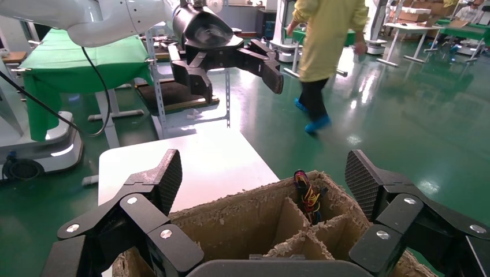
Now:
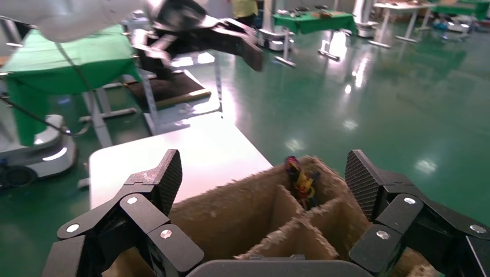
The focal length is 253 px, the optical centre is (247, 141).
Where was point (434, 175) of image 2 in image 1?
[437, 197]
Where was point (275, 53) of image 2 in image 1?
[283, 64]
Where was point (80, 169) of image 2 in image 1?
[85, 167]
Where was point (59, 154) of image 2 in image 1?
[66, 151]
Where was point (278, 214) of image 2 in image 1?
[283, 226]
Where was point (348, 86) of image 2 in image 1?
[354, 101]
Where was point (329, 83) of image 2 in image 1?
[335, 97]
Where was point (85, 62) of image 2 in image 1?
[101, 63]
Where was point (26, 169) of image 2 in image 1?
[33, 163]
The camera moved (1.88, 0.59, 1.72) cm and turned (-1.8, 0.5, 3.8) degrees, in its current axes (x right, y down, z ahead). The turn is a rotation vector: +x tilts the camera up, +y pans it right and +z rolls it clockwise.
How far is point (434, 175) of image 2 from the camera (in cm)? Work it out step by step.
In image 1: (437, 197)
Lens distortion: small
Without the rotation = (437, 197) rotated by (1.8, -0.5, -3.8) degrees = (436, 176)
Shift in x = 436 − 434 = 2 px, too small to triangulate
Depth ≈ 194.3 cm
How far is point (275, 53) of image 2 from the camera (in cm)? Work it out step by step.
In image 1: (283, 64)
Lens distortion: small
Without the rotation = (283, 64) rotated by (1.8, -0.5, -3.8) degrees = (276, 53)
Shift in x = 276 − 275 = 1 px, too small to triangulate
Depth ≈ 468.6 cm
